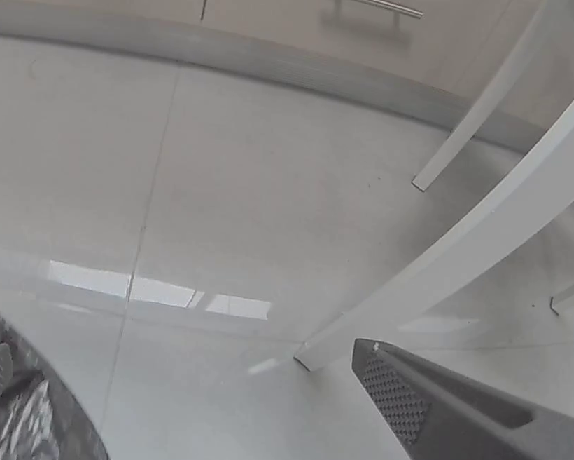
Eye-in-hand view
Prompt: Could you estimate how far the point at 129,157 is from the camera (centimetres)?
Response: Roughly 44.3 centimeters

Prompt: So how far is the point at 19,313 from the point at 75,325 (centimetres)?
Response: Roughly 6.1 centimeters

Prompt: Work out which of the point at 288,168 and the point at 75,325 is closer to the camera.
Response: The point at 75,325

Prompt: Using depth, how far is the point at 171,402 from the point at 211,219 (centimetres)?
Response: Roughly 21.5 centimeters

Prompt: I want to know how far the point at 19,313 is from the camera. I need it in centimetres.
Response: Roughly 29.9 centimeters

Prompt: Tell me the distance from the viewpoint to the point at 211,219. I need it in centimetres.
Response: Roughly 44.3 centimeters

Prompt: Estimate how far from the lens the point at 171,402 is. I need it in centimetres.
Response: Roughly 32.4 centimeters

